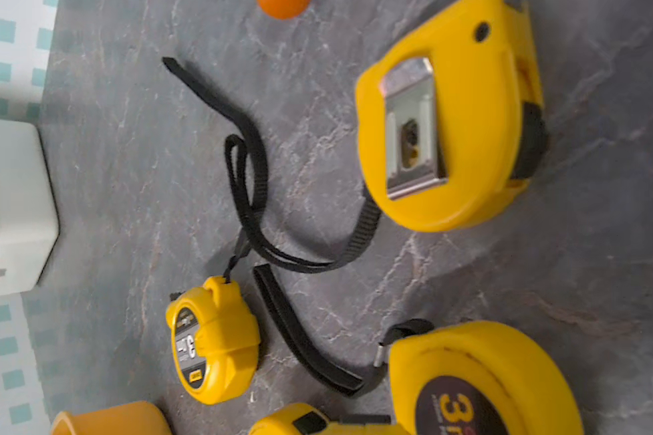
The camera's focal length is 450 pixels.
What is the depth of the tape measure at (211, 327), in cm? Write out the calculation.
Real span ≈ 5.6 cm
Edge pixels: (202, 284), (228, 398)
Span in the image = √((228 − 202)² + (398 − 284)²) = 117 px
Depth = focal length × real span / span in the image = 450 × 5.6 / 117 = 21.5 cm
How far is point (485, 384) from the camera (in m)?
0.117
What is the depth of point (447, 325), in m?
0.157
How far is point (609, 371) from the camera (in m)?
0.121
